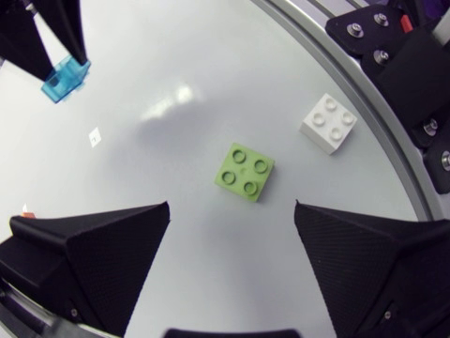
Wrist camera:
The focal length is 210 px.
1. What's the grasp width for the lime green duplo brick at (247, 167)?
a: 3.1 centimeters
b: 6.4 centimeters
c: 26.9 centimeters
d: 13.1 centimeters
a
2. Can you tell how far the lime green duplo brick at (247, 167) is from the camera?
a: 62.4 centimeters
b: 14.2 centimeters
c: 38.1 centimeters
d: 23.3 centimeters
b
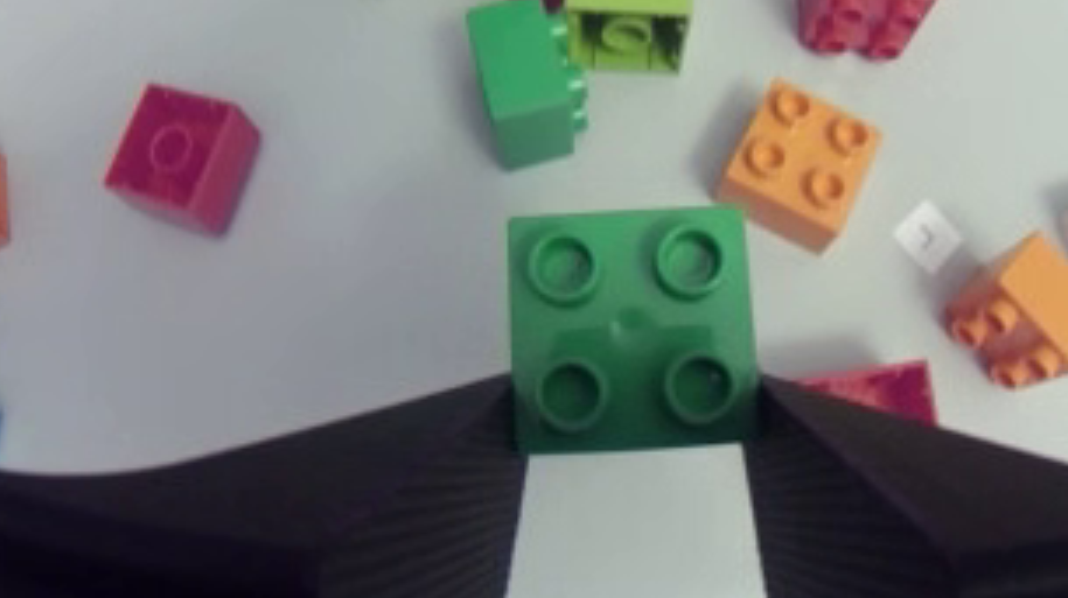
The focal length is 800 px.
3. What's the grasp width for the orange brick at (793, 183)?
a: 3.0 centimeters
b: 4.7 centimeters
a
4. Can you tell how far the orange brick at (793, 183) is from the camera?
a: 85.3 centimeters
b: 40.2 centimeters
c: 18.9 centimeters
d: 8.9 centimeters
c
